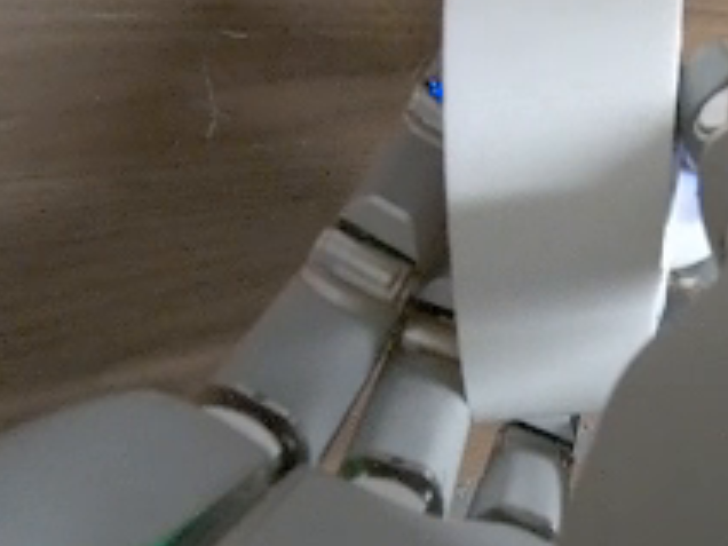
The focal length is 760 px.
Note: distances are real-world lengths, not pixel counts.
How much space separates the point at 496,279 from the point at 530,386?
0.065ft

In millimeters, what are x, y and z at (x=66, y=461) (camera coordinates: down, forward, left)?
(17, 80, 26)

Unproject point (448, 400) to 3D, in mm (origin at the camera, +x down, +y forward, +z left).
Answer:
(19, 125, -14)

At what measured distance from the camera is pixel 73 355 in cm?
24.2

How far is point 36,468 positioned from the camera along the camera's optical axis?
7.9cm

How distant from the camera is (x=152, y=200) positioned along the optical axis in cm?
24.3

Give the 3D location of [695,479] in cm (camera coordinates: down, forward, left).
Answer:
(1.5, 5.5, -2.6)

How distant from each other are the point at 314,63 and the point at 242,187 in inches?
1.67

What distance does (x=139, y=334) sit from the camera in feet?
0.82

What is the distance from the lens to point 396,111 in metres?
0.28

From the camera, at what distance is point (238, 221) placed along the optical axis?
0.26 m

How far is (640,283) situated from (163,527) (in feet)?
0.24

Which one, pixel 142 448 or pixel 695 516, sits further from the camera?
pixel 142 448

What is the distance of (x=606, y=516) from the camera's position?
5.9 cm

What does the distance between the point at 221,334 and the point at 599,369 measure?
0.16 m

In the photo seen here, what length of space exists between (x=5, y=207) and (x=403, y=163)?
0.13 meters

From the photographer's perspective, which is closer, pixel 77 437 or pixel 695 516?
pixel 695 516

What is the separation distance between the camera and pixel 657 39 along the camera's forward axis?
0.339ft

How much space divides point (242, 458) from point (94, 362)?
0.561ft

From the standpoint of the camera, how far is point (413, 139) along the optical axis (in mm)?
132
